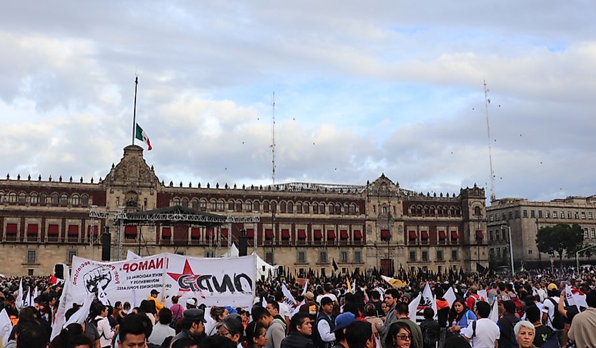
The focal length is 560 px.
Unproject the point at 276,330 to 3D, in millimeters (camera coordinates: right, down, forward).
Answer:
(-264, 1959, 6992)

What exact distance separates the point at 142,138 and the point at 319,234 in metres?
24.7

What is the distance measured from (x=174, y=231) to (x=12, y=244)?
1470 cm

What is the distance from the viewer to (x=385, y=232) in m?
64.2

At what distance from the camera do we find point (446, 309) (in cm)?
1104

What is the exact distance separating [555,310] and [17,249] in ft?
167

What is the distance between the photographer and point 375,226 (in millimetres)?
64048

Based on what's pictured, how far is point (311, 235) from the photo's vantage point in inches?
2434

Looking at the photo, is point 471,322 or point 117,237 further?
point 117,237

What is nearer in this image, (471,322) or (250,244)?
(471,322)

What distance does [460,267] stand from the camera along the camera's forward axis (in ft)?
217

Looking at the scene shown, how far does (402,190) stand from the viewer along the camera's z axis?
73581 millimetres

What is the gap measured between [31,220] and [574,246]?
63.8m

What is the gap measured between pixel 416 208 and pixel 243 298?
52576 millimetres

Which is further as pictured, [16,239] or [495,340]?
[16,239]

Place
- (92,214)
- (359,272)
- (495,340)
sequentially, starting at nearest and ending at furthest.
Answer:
1. (495,340)
2. (92,214)
3. (359,272)

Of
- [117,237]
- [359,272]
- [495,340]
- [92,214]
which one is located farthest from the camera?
[359,272]

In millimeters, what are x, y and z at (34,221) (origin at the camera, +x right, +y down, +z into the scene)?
(-24712, 4471, 52710)

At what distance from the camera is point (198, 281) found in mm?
16725

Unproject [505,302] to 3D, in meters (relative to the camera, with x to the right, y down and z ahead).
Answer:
(3.29, 2.04, 8.90)

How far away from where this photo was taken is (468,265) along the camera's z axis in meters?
66.5

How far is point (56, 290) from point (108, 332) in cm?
1189

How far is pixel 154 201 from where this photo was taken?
181 ft
